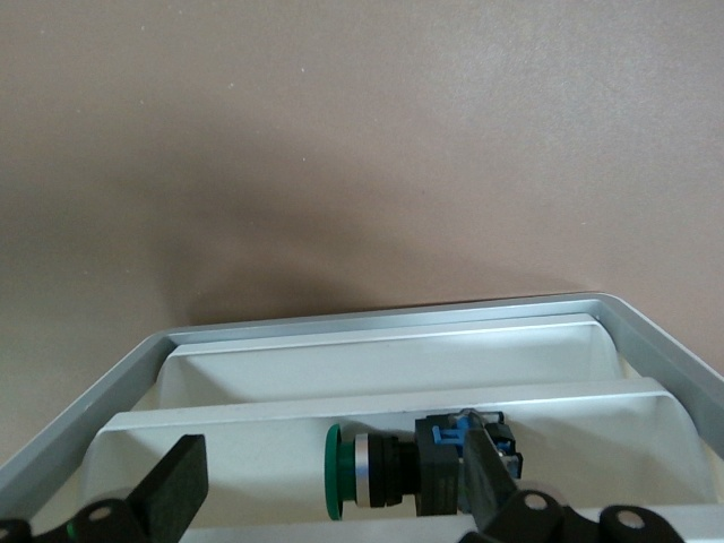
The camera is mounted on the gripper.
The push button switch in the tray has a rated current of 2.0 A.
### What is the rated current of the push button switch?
The push button switch is rated for 2.0 A.

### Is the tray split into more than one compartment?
Yes, it is.

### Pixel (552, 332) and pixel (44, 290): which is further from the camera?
Pixel (44, 290) is further away.

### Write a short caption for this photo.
Gripper over a divided white tray

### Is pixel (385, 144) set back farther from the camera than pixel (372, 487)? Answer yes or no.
Yes

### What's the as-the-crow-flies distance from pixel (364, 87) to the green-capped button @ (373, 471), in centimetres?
About 18 cm, straight-line.

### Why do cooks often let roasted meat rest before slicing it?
Resting helps the meat keep more of its juices when it is cut.

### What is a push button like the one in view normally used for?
Starting or controlling a machine

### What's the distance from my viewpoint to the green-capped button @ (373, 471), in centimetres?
Depth: 17 cm.

